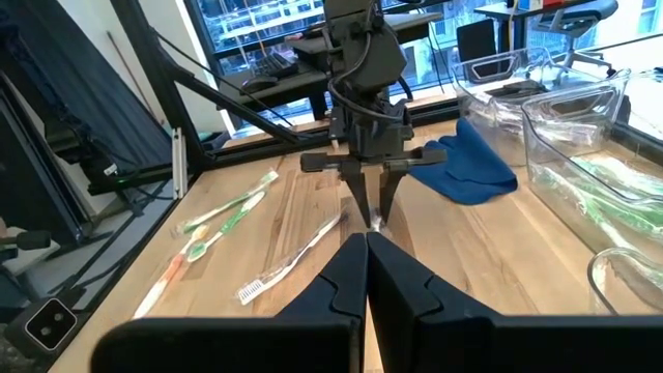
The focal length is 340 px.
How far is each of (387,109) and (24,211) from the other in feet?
9.52

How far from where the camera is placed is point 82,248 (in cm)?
232.3

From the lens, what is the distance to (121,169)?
2.573 feet

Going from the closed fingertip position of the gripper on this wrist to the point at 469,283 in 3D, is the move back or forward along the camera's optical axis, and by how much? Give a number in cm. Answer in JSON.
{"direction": "forward", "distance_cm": 21.8}

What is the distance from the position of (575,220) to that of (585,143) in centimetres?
17.4

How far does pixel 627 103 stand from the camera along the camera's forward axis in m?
0.49

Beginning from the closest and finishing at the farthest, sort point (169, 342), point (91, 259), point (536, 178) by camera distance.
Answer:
point (169, 342) < point (536, 178) < point (91, 259)

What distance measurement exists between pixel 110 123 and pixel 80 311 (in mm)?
2754

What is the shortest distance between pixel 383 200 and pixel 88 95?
2.93m

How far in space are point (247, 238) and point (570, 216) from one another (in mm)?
404

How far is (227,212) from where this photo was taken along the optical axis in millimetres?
560

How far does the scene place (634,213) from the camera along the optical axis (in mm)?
334

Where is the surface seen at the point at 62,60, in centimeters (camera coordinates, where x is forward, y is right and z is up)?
(237.4, -196.7, 89.7)

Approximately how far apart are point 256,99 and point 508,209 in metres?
0.81

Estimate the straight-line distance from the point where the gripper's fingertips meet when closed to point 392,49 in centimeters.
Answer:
26.9

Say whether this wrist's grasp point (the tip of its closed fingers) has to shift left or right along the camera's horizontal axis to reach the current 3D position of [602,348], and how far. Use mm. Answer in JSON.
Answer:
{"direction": "right", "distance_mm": 18}

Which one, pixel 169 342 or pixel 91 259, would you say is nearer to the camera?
pixel 169 342

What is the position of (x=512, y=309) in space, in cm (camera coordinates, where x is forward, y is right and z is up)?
(29.3, 15.2, -10.7)

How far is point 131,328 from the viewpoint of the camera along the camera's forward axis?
3.4 cm

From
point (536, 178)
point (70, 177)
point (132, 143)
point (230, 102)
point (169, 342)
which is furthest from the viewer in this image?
point (132, 143)

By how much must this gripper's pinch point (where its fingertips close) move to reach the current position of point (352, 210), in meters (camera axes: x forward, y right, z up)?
(0.372, 0.010, -0.016)

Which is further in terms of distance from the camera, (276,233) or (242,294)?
(276,233)

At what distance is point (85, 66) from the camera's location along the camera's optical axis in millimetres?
2583

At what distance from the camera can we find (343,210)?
48.6 centimetres

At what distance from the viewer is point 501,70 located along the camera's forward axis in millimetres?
714

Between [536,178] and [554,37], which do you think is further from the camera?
[554,37]

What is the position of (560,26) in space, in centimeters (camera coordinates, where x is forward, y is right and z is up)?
(293.1, 195.4, 140.9)
